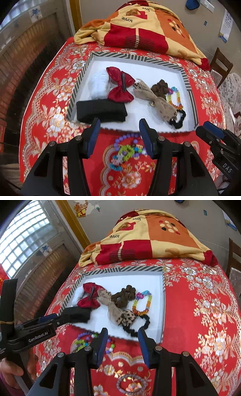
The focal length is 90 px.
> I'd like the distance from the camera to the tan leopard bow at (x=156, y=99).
Approx. 207 millimeters
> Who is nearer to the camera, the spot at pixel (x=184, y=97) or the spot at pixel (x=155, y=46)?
The spot at pixel (x=184, y=97)
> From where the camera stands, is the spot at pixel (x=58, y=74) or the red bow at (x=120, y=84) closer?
The red bow at (x=120, y=84)
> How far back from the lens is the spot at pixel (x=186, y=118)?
Approx. 219 millimeters
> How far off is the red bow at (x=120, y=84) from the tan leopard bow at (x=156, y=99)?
Approx. 94 millimeters
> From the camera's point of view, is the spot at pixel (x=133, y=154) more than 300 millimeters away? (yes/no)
No
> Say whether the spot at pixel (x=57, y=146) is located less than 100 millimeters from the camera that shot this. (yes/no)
Yes
